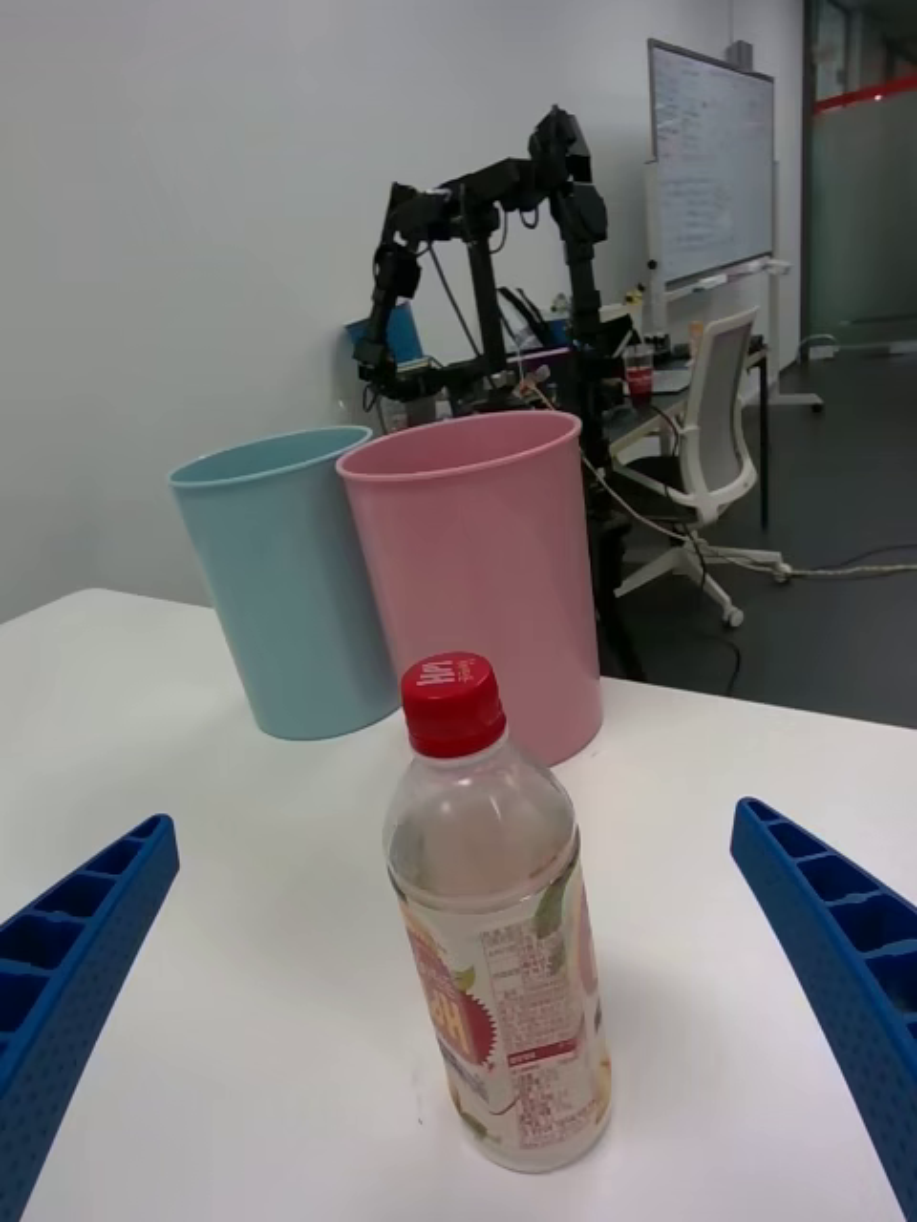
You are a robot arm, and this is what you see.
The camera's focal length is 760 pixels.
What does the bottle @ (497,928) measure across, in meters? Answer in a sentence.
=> The bottle @ (497,928) is roughly 0.064m across.
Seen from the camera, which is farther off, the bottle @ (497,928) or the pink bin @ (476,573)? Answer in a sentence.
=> Of the bottle @ (497,928) and the pink bin @ (476,573), the more distant from the viewpoint is the pink bin.
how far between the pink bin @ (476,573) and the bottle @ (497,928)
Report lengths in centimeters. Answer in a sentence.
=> The Euclidean distance from the pink bin @ (476,573) to the bottle @ (497,928) measures 24.9cm.
